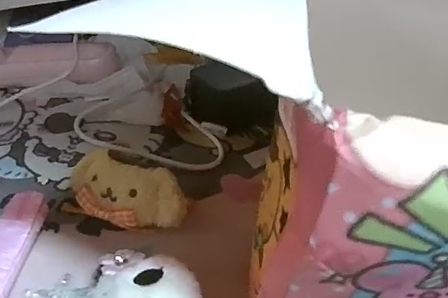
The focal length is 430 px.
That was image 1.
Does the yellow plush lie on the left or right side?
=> Left
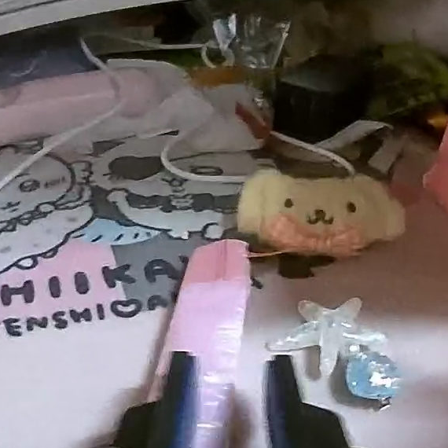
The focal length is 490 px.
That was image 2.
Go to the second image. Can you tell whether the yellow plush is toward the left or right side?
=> Right
